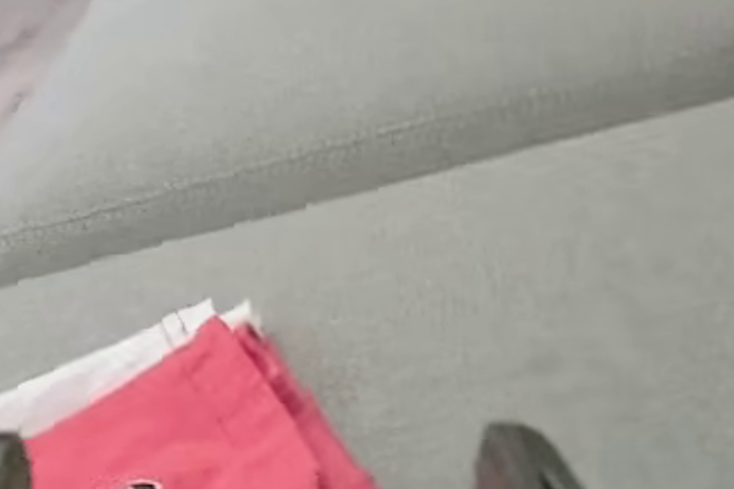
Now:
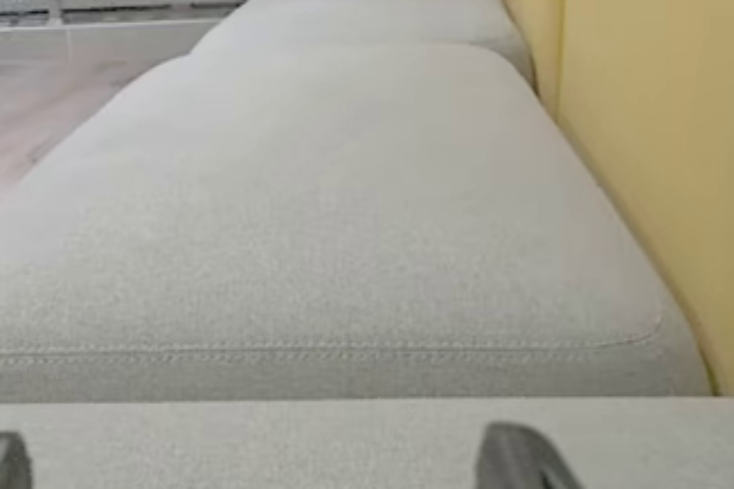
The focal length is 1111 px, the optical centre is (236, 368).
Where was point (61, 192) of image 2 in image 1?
[106, 39]
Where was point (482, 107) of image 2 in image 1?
out of view
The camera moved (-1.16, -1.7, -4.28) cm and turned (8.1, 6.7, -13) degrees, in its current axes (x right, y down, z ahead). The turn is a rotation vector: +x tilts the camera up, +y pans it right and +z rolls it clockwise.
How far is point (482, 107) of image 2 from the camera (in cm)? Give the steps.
In image 1: out of view, so can't triangulate
Depth by eye ~ 118.1 cm
